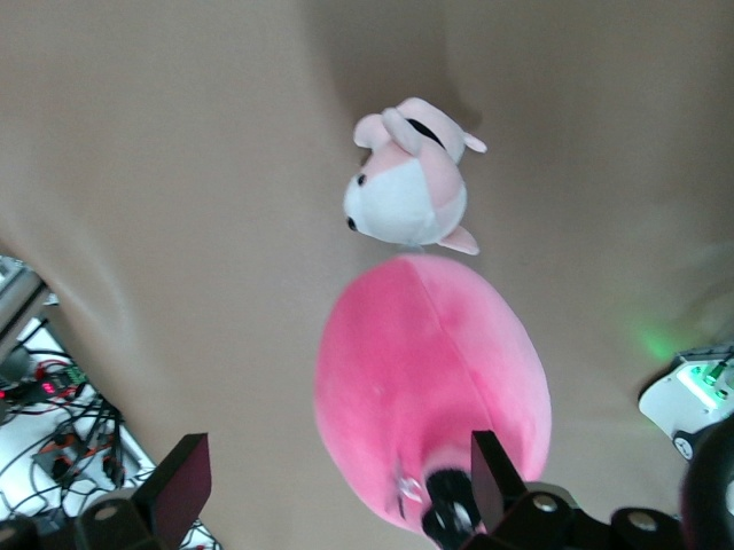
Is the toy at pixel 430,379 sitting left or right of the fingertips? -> right
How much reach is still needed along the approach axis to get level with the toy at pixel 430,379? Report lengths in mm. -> Estimated 42 mm.
